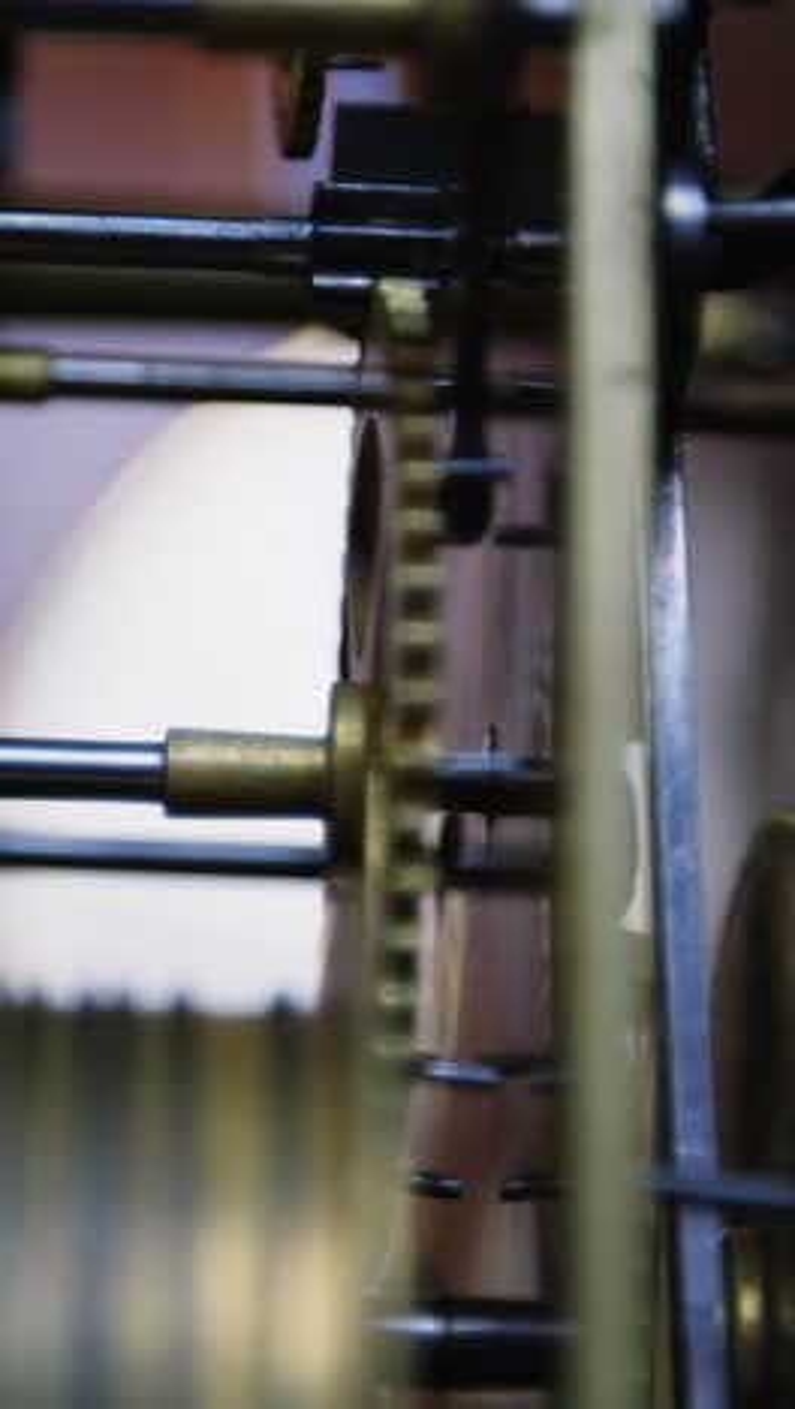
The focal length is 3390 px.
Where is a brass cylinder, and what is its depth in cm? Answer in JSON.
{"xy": [245, 775], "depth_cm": 23.0}
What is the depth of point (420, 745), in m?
0.19
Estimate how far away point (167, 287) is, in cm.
25.1
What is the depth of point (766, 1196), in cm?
18.5
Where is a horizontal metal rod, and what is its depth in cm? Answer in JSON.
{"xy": [474, 1344], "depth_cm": 22.7}
